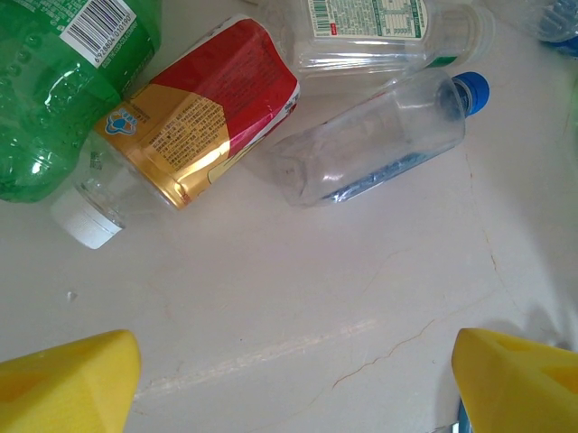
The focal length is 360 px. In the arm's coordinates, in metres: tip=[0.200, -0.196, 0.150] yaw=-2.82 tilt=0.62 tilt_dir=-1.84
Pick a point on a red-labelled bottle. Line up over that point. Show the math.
Red-labelled bottle: pixel (194, 125)
Spot straight below the gripper: (213, 285)
Error right in the image ≈ -0.018 m
Error up in the image ≈ 0.080 m
Image right, in the arm's axes = (cos(yaw), sin(yaw)) = (cos(-2.82), sin(-2.82)) = (-0.949, -0.316)
Image up, in the arm's axes = (-sin(yaw), cos(yaw)) = (0.316, -0.949)
Move = error right * image right + error up * image up = -0.018 * (-0.949, -0.316) + 0.080 * (0.316, -0.949) = (0.042, -0.070) m
Target = tip + move = (0.200, -0.196) + (0.042, -0.070) = (0.242, -0.266) m
Distance to move = sqrt(0.042^2 + (-0.070)^2) = 0.082 m
Lined up already (within 0.02 m)? 0.082 >= 0.02, so no
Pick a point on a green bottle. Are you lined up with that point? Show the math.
Green bottle: pixel (55, 90)
Spot straight below the gripper: (213, 285)
Error right in the image ≈ -0.074 m
Error up in the image ≈ 0.091 m
Image right, in the arm's axes = (cos(yaw), sin(yaw)) = (cos(-2.82), sin(-2.82)) = (-0.949, -0.316)
Image up, in the arm's axes = (-sin(yaw), cos(yaw)) = (0.316, -0.949)
Move = error right * image right + error up * image up = -0.074 * (-0.949, -0.316) + 0.091 * (0.316, -0.949) = (0.099, -0.063) m
Target = tip + move = (0.200, -0.196) + (0.099, -0.063) = (0.299, -0.259) m
Distance to move = sqrt(0.099^2 + (-0.063)^2) = 0.117 m
Lined up (within 0.02 m)? 0.117 >= 0.02, so no
